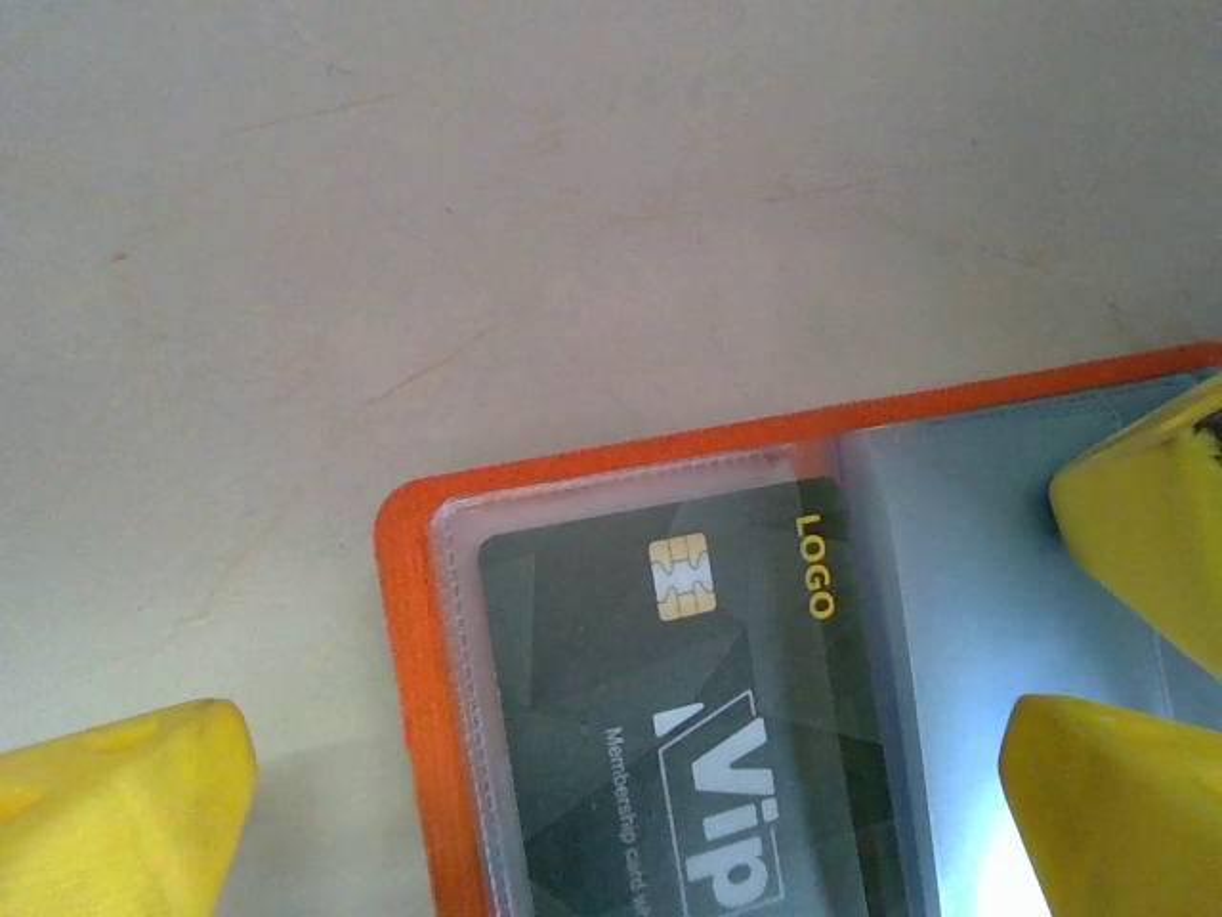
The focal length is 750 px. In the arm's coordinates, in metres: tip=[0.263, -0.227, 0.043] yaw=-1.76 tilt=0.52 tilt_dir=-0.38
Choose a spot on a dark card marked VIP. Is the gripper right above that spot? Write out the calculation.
Dark card marked VIP: pixel (709, 763)
Going straight down, the gripper lands at: (612, 702)
Offset right in the picture ≈ 0.014 m
Offset up in the picture ≈ -0.010 m
Picture right, in the arm's axes = (cos(yaw), sin(yaw)) = (cos(-1.76), sin(-1.76)) = (-0.188, -0.982)
Picture up, in the arm's axes = (-sin(yaw), cos(yaw)) = (0.982, -0.188)
Move = offset right * picture right + offset up * picture up = 0.014 * (-0.188, -0.982) + (-0.010) * (0.982, -0.188) = (-0.012, -0.012) m
Goal = tip + move = (0.263, -0.227) + (-0.012, -0.012) = (0.251, -0.239) m
Length of the move = sqrt((-0.012)^2 + (-0.012)^2) = 0.017 m
Lined up (within 0.02 m)? 0.017 < 0.02, so yes
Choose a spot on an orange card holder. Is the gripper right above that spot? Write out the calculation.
Orange card holder: pixel (405, 631)
Going straight down, the gripper lands at: (612, 702)
Offset right in the picture ≈ -0.031 m
Offset up in the picture ≈ 0.010 m
Picture right, in the arm's axes = (cos(yaw), sin(yaw)) = (cos(-1.76), sin(-1.76)) = (-0.188, -0.982)
Picture up, in the arm's axes = (-sin(yaw), cos(yaw)) = (0.982, -0.188)
Move = offset right * picture right + offset up * picture up = -0.031 * (-0.188, -0.982) + 0.010 * (0.982, -0.188) = (0.016, 0.029) m
Goal = tip + move = (0.263, -0.227) + (0.016, 0.029) = (0.279, -0.198) m
Length of the move = sqrt(0.016^2 + 0.029^2) = 0.033 m
Lined up (within 0.02 m)? 0.033 >= 0.02, so no
